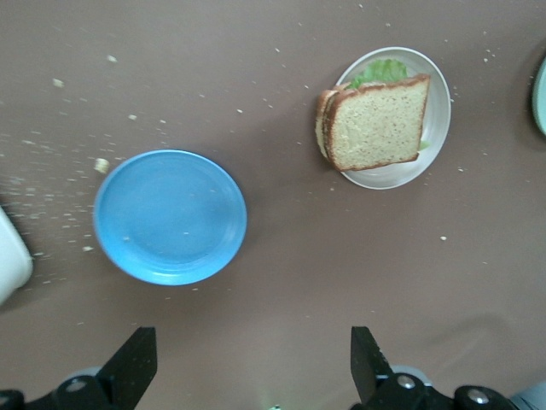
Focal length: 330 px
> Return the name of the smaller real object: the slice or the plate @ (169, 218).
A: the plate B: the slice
B: the slice
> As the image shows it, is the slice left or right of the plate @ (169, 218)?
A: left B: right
B: right
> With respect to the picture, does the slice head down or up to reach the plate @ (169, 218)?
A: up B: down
B: down
